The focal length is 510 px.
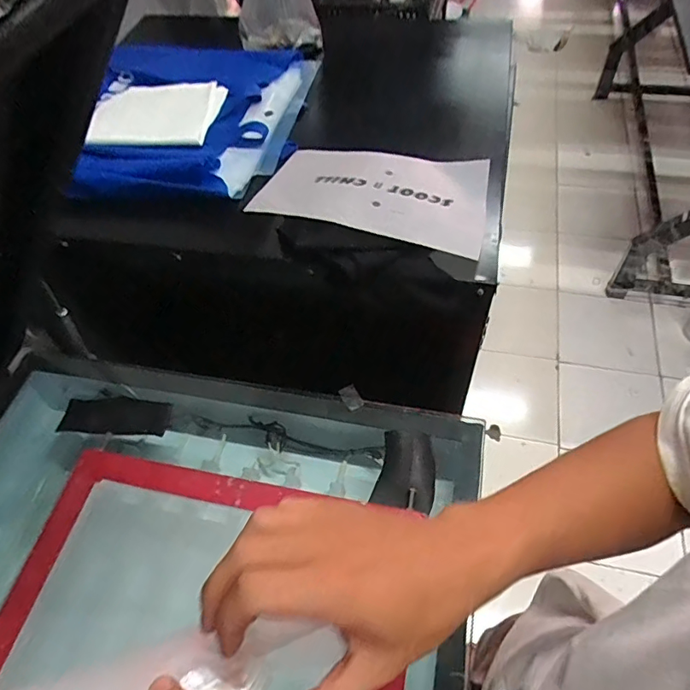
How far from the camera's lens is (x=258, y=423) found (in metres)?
0.850

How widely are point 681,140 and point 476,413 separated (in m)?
1.267

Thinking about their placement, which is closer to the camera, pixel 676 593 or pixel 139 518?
pixel 676 593

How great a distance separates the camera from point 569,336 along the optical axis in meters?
1.537

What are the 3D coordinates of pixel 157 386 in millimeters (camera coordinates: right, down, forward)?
(-298, 66, 810)

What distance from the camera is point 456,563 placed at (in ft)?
0.919

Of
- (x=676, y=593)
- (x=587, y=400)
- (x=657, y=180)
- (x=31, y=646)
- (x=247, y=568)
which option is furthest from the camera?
(x=657, y=180)

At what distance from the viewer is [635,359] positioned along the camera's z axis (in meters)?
1.465

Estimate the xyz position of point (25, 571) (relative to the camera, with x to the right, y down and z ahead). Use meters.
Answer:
(-0.385, 0.273, 0.612)

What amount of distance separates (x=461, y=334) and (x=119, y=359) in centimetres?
52.5

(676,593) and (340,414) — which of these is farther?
(340,414)

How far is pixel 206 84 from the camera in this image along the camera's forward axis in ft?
2.834

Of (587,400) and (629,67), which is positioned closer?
(587,400)

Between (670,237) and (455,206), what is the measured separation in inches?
40.30

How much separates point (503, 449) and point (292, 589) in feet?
4.182

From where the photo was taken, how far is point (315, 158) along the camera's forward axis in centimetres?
74.7

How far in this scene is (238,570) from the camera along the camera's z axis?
0.255 meters

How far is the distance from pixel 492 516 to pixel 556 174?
6.502 ft

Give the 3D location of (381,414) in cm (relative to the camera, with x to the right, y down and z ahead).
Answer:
(5.2, 10.0, 73.0)

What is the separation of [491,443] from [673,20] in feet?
5.293

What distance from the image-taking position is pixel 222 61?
89.6 centimetres

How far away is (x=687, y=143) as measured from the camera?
1.804 metres

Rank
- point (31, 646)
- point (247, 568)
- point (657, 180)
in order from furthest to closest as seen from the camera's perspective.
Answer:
point (657, 180)
point (31, 646)
point (247, 568)
